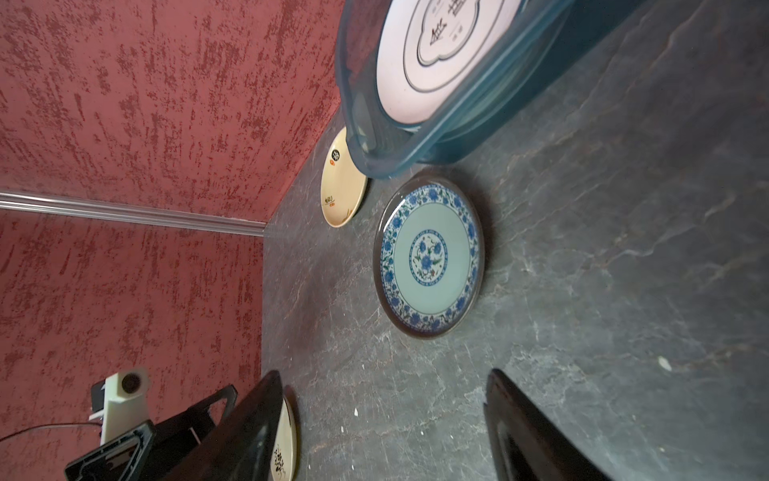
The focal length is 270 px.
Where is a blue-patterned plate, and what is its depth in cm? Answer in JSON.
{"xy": [428, 246], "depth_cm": 27.9}
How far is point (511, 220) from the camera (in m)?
0.213
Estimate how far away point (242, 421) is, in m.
0.074
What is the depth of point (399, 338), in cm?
30.6
